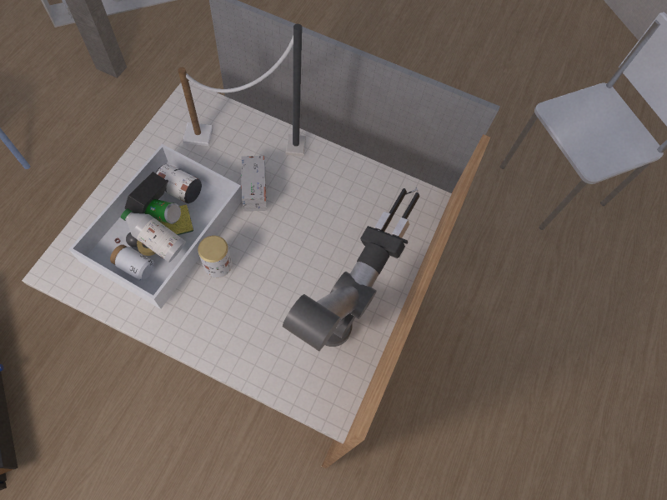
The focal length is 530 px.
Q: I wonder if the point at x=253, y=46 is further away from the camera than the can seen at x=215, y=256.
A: yes
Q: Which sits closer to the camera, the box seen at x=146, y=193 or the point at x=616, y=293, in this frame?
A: box seen at x=146, y=193
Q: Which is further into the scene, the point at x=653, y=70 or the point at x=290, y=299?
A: point at x=653, y=70
